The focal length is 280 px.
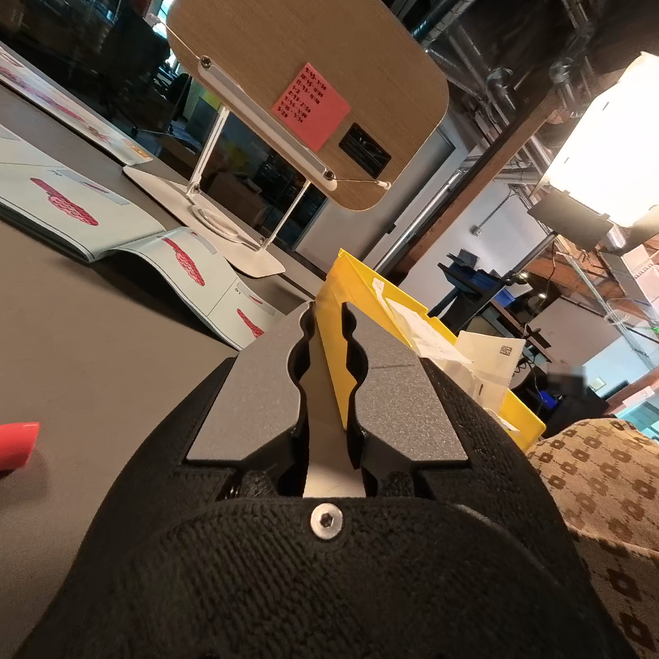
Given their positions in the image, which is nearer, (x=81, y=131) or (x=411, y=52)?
(x=81, y=131)

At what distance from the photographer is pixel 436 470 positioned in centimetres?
6.2

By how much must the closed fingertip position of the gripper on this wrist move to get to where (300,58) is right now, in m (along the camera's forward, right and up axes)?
(0.207, -0.038, 0.340)

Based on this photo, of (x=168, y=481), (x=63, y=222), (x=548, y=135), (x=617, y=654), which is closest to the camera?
(x=617, y=654)

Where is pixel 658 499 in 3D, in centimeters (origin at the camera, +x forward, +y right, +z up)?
(24.7, 29.4, -15.2)

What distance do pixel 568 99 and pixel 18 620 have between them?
11.421ft

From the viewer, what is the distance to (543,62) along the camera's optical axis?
247.7 cm

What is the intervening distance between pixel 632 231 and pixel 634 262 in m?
4.560

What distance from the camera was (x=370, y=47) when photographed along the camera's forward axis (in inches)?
14.58

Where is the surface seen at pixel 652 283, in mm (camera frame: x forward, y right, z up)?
(3811, 4459, 636)

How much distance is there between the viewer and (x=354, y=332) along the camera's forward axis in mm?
108

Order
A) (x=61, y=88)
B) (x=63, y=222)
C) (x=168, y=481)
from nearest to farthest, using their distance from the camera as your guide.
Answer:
(x=168, y=481)
(x=63, y=222)
(x=61, y=88)

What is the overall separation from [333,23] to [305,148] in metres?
0.165

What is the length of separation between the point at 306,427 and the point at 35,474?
0.147 m

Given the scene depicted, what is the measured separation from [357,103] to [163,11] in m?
6.505

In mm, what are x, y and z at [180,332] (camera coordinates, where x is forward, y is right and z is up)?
(208, -112, -2)

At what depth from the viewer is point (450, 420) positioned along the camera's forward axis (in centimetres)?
7.3

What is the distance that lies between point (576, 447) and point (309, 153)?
48.0cm

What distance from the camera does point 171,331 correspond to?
0.663ft

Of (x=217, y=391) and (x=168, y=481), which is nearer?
(x=168, y=481)

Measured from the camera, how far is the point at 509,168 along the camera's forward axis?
3405mm

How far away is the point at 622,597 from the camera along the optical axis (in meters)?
0.203

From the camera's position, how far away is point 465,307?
2541 millimetres

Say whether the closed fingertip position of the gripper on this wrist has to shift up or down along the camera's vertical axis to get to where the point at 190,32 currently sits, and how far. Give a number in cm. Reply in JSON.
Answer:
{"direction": "up", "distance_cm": 34.8}

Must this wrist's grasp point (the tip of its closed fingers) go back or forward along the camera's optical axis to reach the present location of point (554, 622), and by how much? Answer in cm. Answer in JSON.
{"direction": "back", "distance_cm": 11.4}

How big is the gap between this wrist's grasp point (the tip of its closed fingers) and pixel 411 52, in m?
0.444
